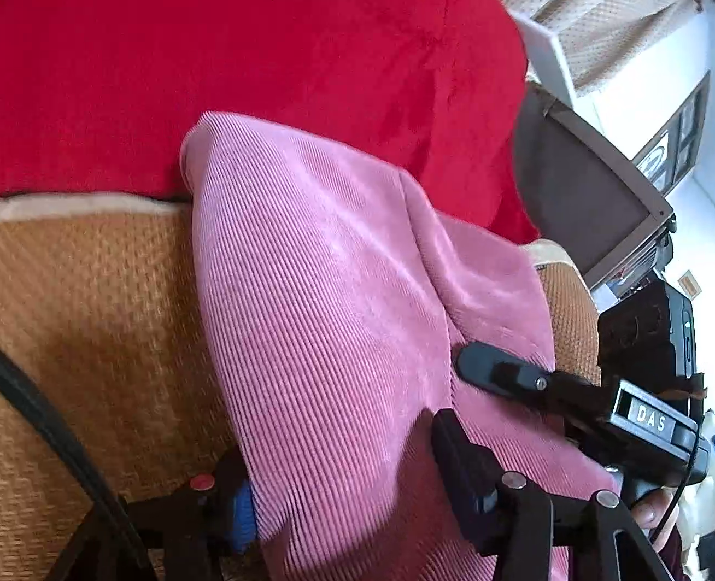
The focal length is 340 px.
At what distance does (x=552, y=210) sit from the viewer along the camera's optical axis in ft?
2.85

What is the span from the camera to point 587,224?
0.80 meters

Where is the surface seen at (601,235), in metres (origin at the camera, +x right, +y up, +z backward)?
(0.704, 0.180, -0.776)

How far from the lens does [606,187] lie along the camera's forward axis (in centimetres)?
72.6

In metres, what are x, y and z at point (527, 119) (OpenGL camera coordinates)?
(0.518, 0.544, -0.842)

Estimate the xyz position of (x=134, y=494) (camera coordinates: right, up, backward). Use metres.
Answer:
(-0.139, -0.121, -0.142)

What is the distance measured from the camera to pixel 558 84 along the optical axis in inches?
26.85

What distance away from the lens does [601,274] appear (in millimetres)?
786

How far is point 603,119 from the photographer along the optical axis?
1230 mm

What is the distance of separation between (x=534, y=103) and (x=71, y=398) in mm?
1196

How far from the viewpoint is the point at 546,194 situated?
870mm

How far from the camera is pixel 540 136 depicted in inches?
33.19

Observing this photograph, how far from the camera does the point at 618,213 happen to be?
0.71 meters
